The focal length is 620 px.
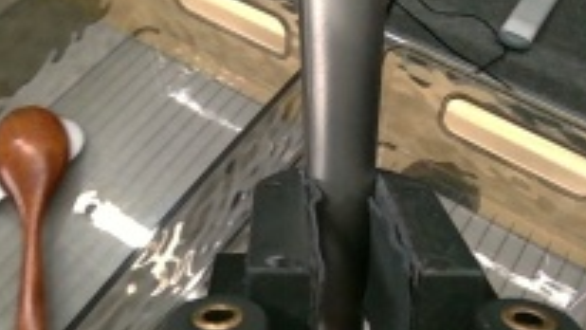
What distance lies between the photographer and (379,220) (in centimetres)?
8.8

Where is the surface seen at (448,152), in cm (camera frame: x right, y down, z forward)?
(8.3, -0.7, 33.3)

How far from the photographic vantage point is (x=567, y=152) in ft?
0.949

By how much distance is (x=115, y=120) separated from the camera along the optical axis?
36.8 centimetres

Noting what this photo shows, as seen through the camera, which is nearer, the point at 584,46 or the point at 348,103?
the point at 348,103

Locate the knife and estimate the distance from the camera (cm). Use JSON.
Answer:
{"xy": [337, 4], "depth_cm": 8.2}

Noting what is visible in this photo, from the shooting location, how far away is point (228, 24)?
36.3 cm

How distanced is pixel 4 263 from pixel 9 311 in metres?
0.028

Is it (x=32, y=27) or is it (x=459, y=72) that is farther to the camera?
(x=32, y=27)

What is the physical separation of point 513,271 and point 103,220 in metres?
0.215

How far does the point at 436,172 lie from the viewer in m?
0.348

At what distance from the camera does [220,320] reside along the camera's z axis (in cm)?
6.9

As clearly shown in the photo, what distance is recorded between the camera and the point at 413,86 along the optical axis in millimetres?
313

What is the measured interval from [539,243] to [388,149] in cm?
9.4

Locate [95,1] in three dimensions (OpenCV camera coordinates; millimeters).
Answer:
(-124, -102, 384)

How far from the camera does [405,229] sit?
82mm

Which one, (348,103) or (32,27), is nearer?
(348,103)
